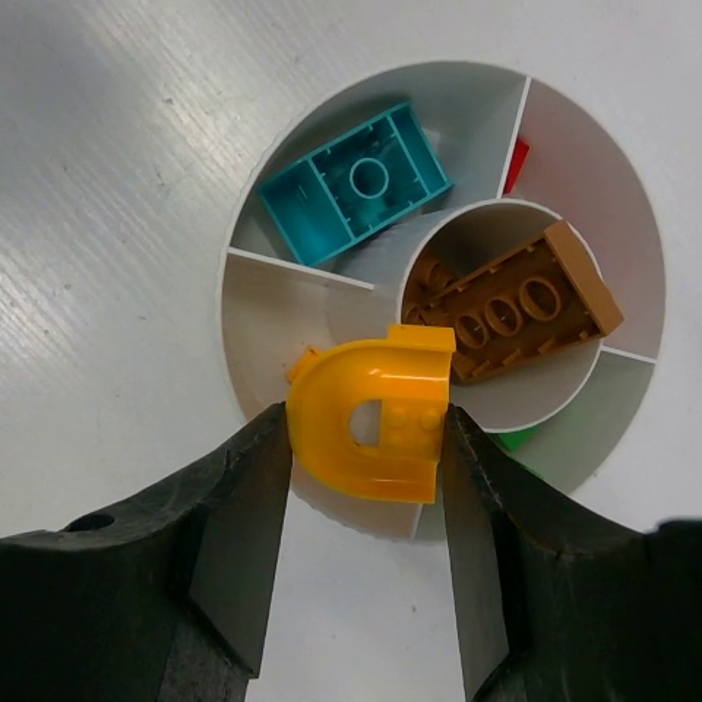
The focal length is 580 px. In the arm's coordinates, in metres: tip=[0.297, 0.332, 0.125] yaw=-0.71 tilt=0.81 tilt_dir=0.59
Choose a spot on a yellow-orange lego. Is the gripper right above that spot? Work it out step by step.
Yellow-orange lego: pixel (372, 414)
Going straight down, the gripper lands at: (366, 419)
Error right in the picture ≈ 0.002 m
Error up in the picture ≈ 0.001 m
Picture right, in the arm's axes = (cos(yaw), sin(yaw)) = (cos(-0.71), sin(-0.71)) = (0.758, -0.652)
Picture up, in the arm's axes = (-sin(yaw), cos(yaw)) = (0.652, 0.758)
Move = error right × picture right + error up × picture up = 0.002 × (0.758, -0.652) + 0.001 × (0.652, 0.758) = (0.002, -0.001) m
New position = tip + move = (0.297, 0.332) + (0.002, -0.001) = (0.299, 0.331) m
Distance to move = √(0.002² + (-0.001)²) = 0.002 m
Lined up (within 0.02 m)? 0.002 < 0.02, so yes
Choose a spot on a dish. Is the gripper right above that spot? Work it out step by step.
Dish: pixel (594, 192)
Going straight down, the gripper lands at: (366, 419)
Error right in the picture ≈ 0.085 m
Error up in the picture ≈ 0.067 m
Picture right, in the arm's axes = (cos(yaw), sin(yaw)) = (cos(-0.71), sin(-0.71)) = (0.758, -0.652)
Picture up, in the arm's axes = (-sin(yaw), cos(yaw)) = (0.652, 0.758)
Move = error right × picture right + error up × picture up = 0.085 × (0.758, -0.652) + 0.067 × (0.652, 0.758) = (0.108, -0.005) m
New position = tip + move = (0.297, 0.332) + (0.108, -0.005) = (0.405, 0.327) m
Distance to move = √(0.108² + (-0.005)²) = 0.108 m
Lined up (within 0.02 m)? 0.108 ≥ 0.02, so no
